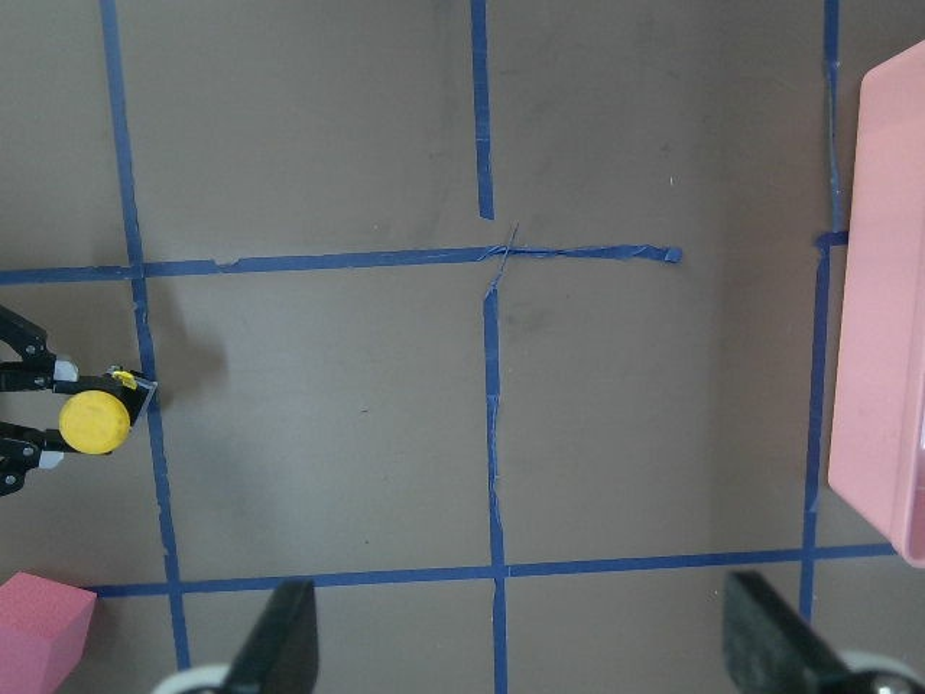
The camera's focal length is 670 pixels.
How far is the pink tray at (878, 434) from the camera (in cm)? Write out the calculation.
Actual size ≈ 30.0 cm
Edge pixels: (876, 67), (876, 527)
Size in the image = 527 - 67 = 460 px
Depth = focal length * actual size / size in the image = 670 * 30.0 / 460 = 43.7 cm
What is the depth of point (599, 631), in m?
0.511
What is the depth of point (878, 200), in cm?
43.6
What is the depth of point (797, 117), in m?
0.459
